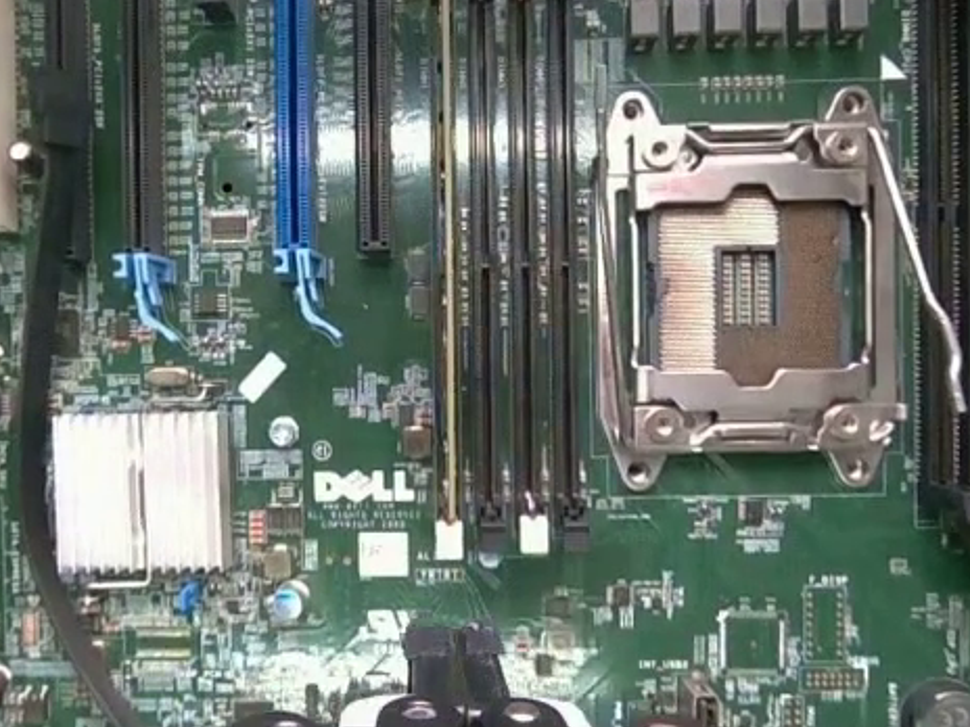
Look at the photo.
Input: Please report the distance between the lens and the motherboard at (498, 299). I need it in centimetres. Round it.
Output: 21 centimetres
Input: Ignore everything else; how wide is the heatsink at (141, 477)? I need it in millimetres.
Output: 46 millimetres
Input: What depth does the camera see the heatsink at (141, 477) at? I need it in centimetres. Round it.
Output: 22 centimetres
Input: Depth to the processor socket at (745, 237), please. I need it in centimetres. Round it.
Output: 21 centimetres
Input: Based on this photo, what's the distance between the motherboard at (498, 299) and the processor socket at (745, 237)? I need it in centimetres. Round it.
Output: 7 centimetres
